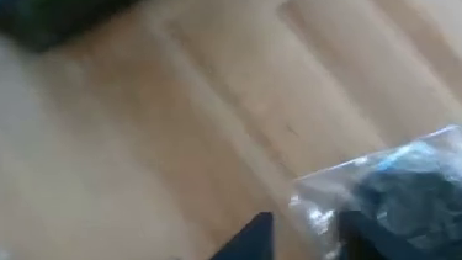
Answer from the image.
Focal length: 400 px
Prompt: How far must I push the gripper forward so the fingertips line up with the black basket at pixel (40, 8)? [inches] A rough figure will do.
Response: About 2 in along the axis.

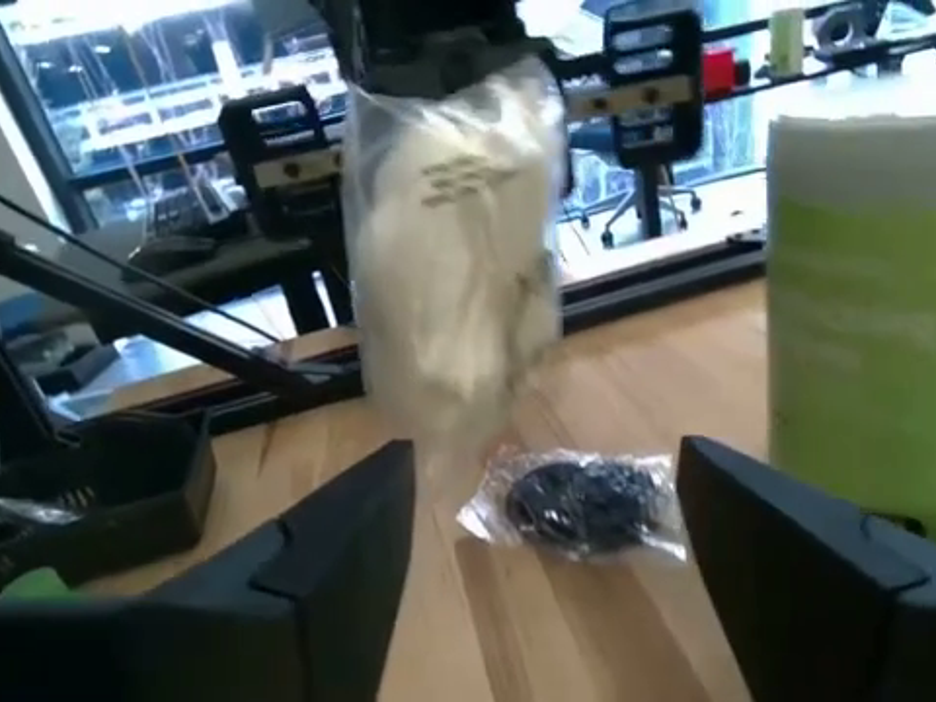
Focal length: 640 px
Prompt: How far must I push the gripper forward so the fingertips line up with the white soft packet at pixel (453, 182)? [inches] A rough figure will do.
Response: About 2 in along the axis.

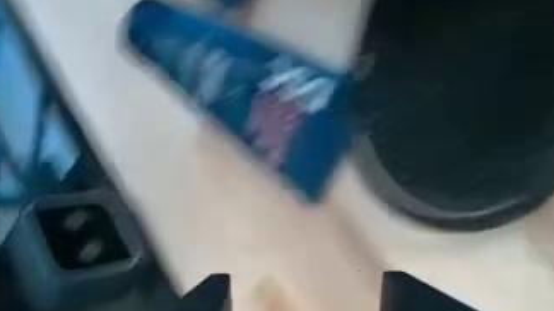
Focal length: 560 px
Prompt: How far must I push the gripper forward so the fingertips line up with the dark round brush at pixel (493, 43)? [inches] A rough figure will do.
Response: About 2 in along the axis.

